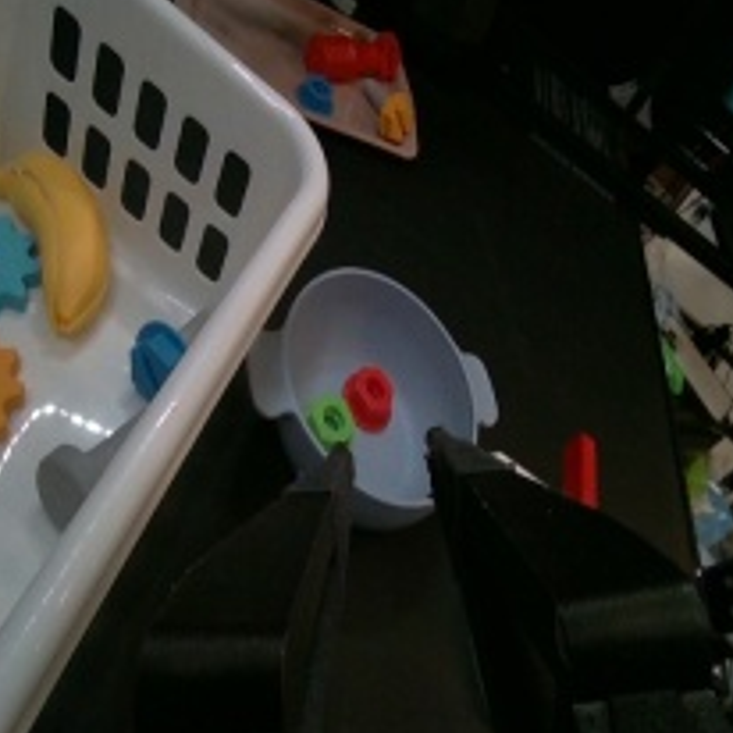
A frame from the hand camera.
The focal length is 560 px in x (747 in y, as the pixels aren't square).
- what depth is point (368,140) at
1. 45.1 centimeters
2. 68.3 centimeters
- 1
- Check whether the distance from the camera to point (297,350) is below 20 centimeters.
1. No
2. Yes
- 1
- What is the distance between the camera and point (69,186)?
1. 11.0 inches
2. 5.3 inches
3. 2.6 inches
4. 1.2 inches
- 1
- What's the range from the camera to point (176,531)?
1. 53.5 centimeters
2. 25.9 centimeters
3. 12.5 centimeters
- 2
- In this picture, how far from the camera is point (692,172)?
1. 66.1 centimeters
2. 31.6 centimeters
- 1
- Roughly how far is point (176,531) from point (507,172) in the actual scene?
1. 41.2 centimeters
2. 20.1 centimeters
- 1
